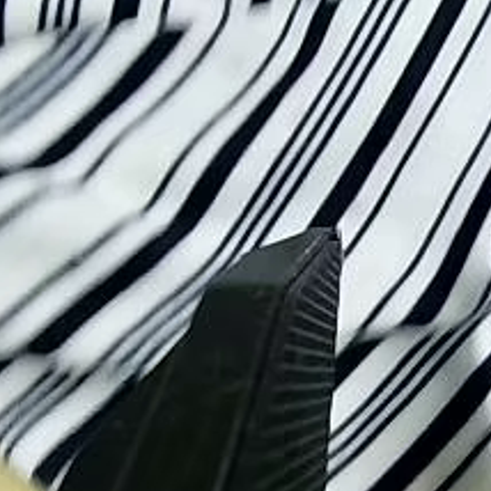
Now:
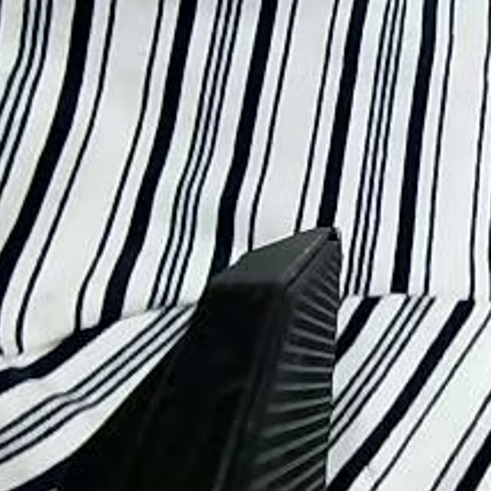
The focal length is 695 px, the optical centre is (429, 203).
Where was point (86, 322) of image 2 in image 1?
out of view
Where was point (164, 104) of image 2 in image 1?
out of view
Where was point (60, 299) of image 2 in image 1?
out of view
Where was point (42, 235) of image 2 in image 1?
out of view
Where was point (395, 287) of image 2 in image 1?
out of view
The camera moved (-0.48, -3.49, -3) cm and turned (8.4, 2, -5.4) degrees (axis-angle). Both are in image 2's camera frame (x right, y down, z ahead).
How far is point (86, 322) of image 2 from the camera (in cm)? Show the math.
Same point in image 1: out of view, so can't triangulate
Estimated depth ≈ 12.7 cm
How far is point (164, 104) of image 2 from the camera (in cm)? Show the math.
Same point in image 1: out of view, so can't triangulate
Estimated depth ≈ 14.7 cm
